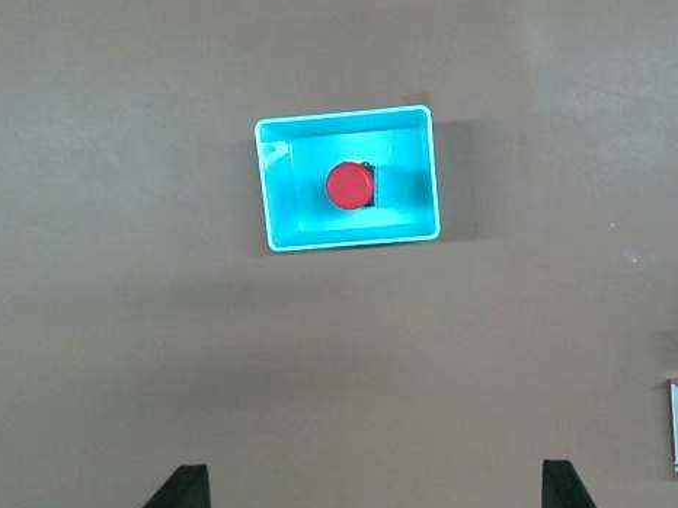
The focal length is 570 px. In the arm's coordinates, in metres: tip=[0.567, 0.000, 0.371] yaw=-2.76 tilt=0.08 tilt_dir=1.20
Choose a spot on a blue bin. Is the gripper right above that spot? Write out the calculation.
Blue bin: pixel (389, 140)
Where the gripper would land: (425, 269)
Error right in the image: about -0.032 m
Error up in the image: about 0.122 m
Image right, in the arm's axes = (cos(yaw), sin(yaw)) = (cos(-2.76), sin(-2.76)) = (-0.928, -0.372)
Image up, in the arm's axes = (-sin(yaw), cos(yaw)) = (0.372, -0.928)
Move = error right * image right + error up * image up = -0.032 * (-0.928, -0.372) + 0.122 * (0.372, -0.928) = (0.075, -0.101) m
New position = tip + move = (0.567, 0.000) + (0.075, -0.101) = (0.642, -0.101) m
Length of the move = sqrt(0.075^2 + (-0.101)^2) = 0.126 m
Lined up (within 0.02 m)? 0.126 >= 0.02, so no
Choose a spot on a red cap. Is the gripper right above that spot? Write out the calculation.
Red cap: pixel (349, 184)
Where the gripper would land: (425, 269)
Error right in the image: about -0.056 m
Error up in the image: about 0.083 m
Image right, in the arm's axes = (cos(yaw), sin(yaw)) = (cos(-2.76), sin(-2.76)) = (-0.928, -0.372)
Image up, in the arm's axes = (-sin(yaw), cos(yaw)) = (0.372, -0.928)
Move = error right * image right + error up * image up = -0.056 * (-0.928, -0.372) + 0.083 * (0.372, -0.928) = (0.083, -0.056) m
New position = tip + move = (0.567, 0.000) + (0.083, -0.056) = (0.650, -0.056) m
Length of the move = sqrt(0.083^2 + (-0.056)^2) = 0.100 m
Lined up (within 0.02 m)? 0.100 >= 0.02, so no
